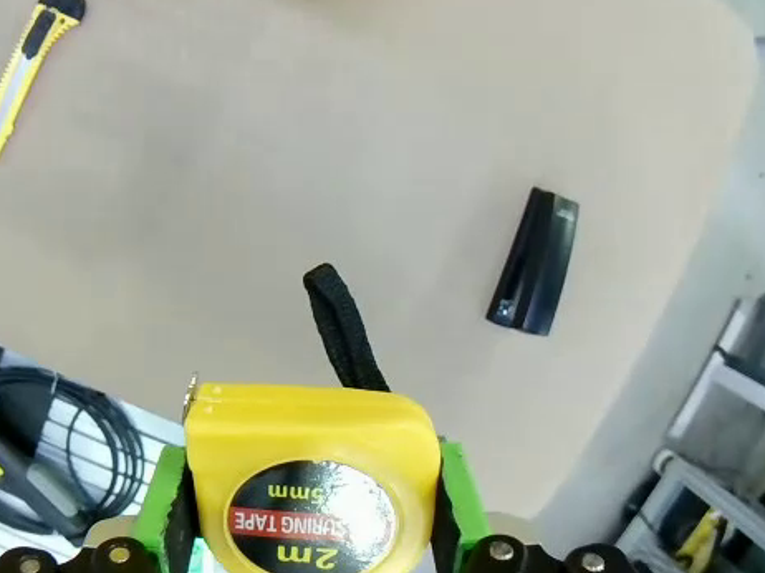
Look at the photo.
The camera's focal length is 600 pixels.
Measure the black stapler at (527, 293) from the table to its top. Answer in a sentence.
The black stapler at (527, 293) stands 53 mm high.

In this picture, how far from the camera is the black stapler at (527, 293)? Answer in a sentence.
The camera depth at the black stapler at (527, 293) is 449 mm.

